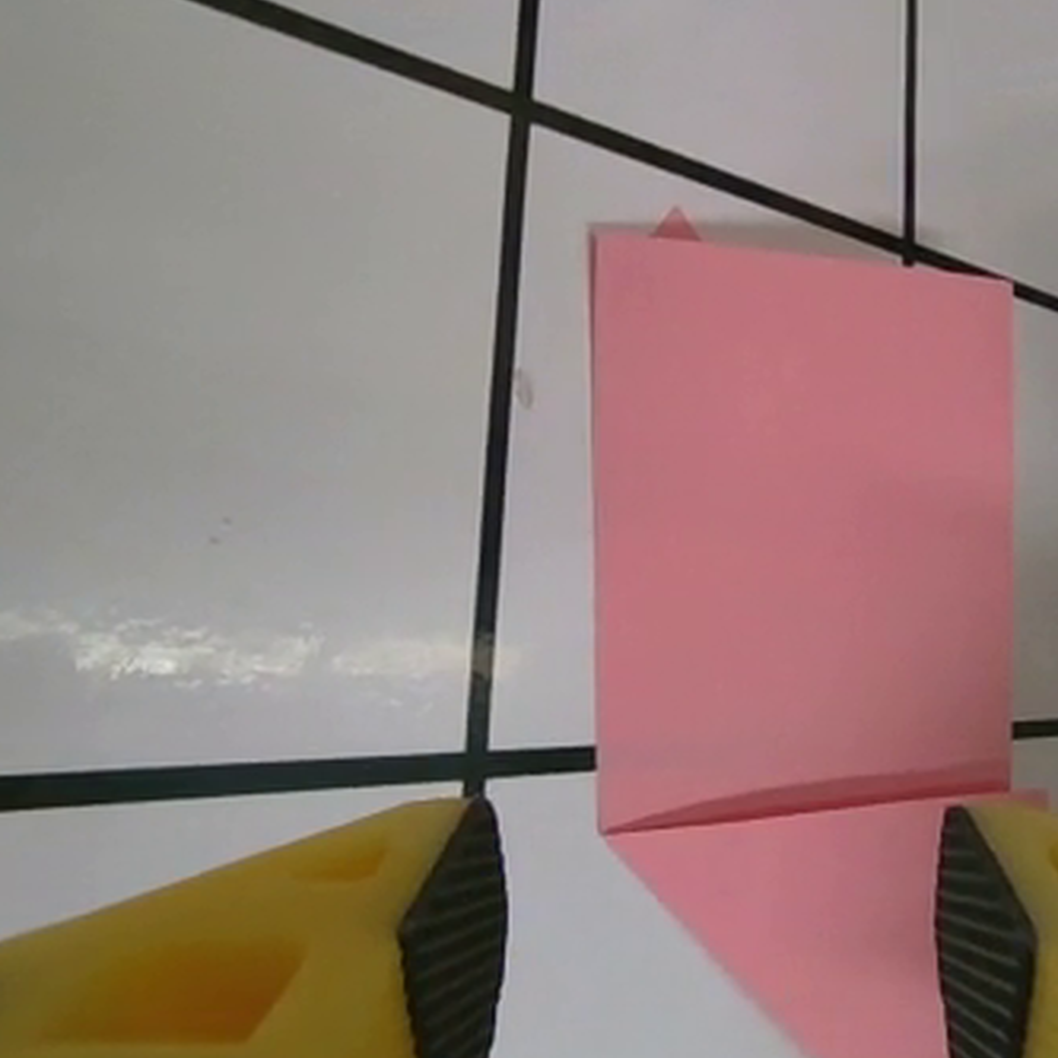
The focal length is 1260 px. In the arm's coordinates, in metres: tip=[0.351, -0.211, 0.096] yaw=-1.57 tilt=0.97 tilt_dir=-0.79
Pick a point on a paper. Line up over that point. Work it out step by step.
Paper: at (799, 554)
Where the gripper would land: (208, 754)
Gap right in the image ≈ 0.109 m
Gap up in the image ≈ 0.028 m
Image right, in the arm's axes = (cos(yaw), sin(yaw)) = (cos(-1.57), sin(-1.57)) = (0.001, -1.000)
Image up, in the arm's axes = (-sin(yaw), cos(yaw)) = (1.000, 0.001)
Move = gap right * image right + gap up * image up = 0.109 * (0.001, -1.000) + 0.028 * (1.000, 0.001) = (0.028, -0.109) m
Goal = tip + move = (0.351, -0.211) + (0.028, -0.109) = (0.379, -0.320) m
Distance to move = sqrt(0.028^2 + (-0.109)^2) = 0.113 m
Already lined up (within 0.02 m)? 0.113 >= 0.02, so no
